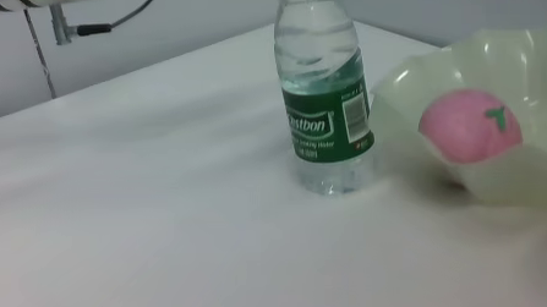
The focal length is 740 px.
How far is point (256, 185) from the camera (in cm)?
57.9
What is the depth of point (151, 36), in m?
0.940
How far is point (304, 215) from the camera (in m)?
0.525
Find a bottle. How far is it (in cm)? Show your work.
Location: (317, 48)
Opposite edges: (279, 73), (361, 60)
Size in the image = √((361 - 279)² + (73 - 60)²) = 83 px
Real size ≈ 5.8 cm
Depth = focal length × real size / size in the image = 740 × 5.8 / 83 = 51.7 cm
